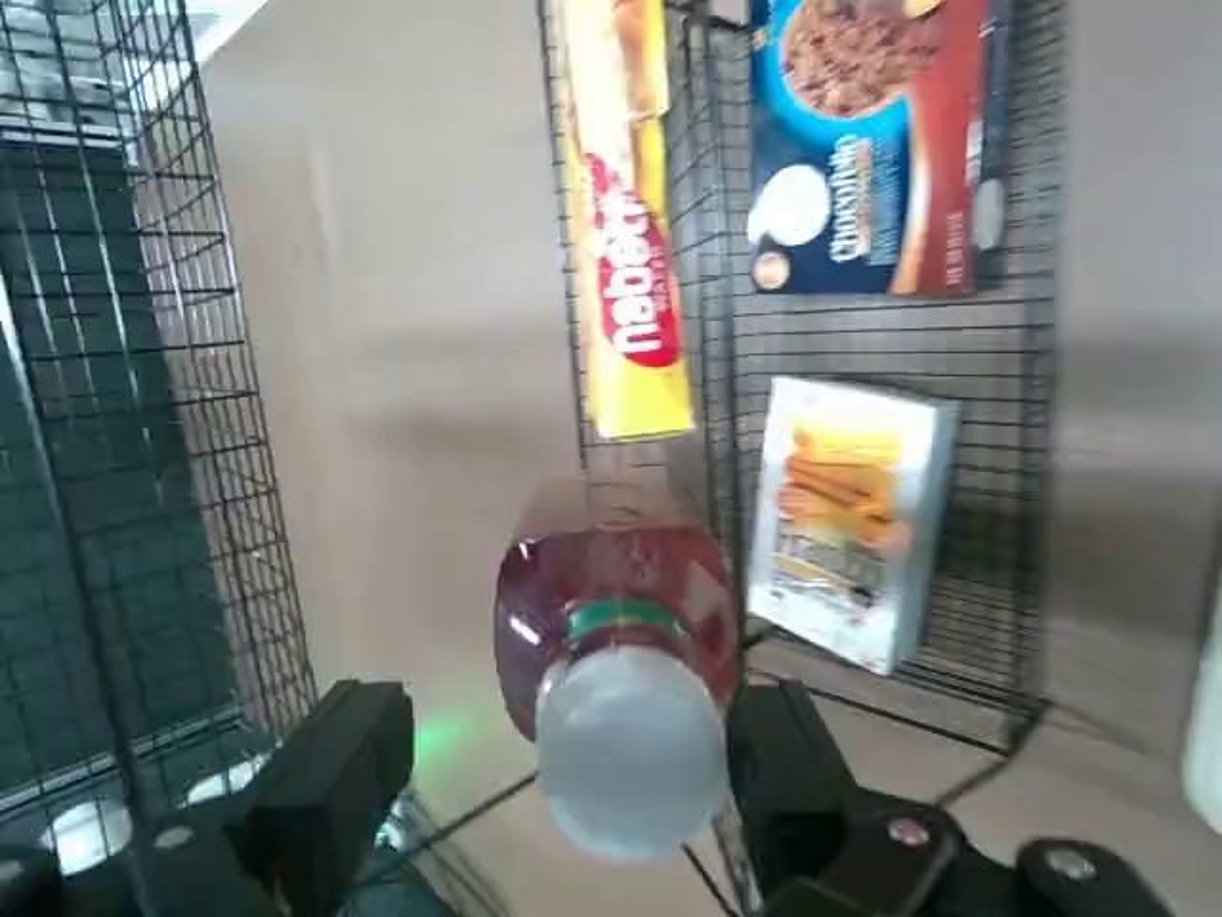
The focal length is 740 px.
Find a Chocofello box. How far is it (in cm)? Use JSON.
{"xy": [875, 94], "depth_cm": 35.0}
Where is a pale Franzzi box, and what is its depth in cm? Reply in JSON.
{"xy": [854, 469], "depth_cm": 40.9}
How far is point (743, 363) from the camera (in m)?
0.497
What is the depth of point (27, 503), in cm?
138.3
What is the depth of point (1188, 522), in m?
0.347
